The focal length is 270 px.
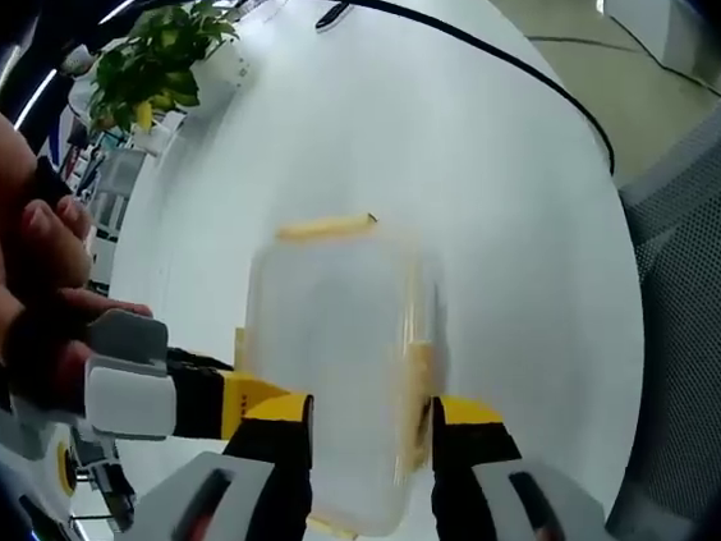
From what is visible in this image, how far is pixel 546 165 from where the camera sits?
0.535ft

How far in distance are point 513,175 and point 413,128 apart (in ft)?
0.335

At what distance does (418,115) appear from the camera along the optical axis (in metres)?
0.224

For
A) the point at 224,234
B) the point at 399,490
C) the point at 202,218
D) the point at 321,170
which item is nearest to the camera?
the point at 399,490

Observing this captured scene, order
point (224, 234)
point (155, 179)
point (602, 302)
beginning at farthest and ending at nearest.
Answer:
point (155, 179), point (224, 234), point (602, 302)

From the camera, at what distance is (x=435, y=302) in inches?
7.19

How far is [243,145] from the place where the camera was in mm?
349

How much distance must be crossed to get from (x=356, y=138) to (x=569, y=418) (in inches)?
11.90

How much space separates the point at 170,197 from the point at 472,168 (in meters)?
0.560

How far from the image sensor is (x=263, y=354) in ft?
0.792

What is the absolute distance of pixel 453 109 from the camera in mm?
209

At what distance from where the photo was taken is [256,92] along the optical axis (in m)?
0.391

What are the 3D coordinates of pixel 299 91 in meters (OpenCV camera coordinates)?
(-0.091, -0.258, 0.324)

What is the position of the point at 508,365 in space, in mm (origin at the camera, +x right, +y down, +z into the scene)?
(96, 62, 151)

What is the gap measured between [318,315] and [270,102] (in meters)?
0.345

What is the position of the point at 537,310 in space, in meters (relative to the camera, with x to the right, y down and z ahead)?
(0.116, 0.026, 0.150)

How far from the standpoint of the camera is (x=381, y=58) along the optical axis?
0.887ft

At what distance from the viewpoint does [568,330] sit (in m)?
0.136

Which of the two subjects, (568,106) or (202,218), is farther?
(202,218)

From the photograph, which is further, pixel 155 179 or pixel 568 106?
pixel 155 179

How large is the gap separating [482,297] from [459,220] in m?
0.059

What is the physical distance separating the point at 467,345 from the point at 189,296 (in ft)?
1.154

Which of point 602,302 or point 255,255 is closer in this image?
point 602,302
